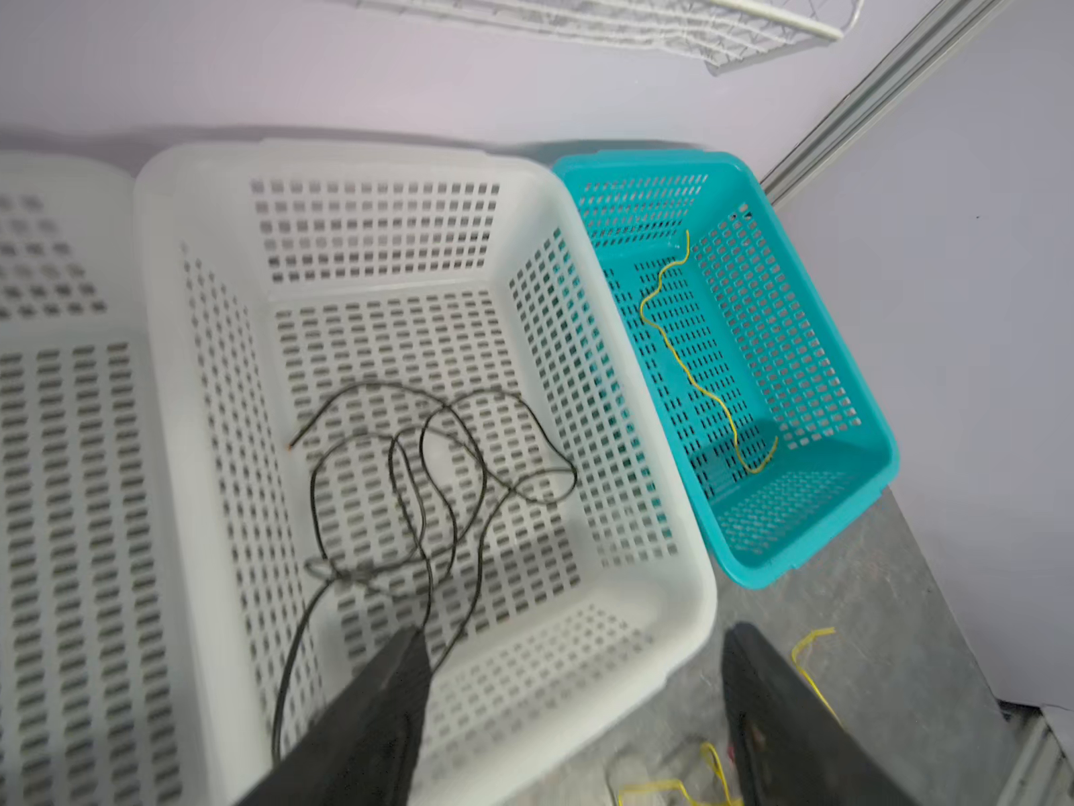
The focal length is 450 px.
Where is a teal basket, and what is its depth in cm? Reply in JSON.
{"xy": [741, 314], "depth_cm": 51.6}
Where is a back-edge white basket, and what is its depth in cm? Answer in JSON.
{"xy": [114, 535], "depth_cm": 26.2}
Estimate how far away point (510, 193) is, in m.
0.354
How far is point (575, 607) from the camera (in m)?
0.342
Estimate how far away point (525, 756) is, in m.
0.218
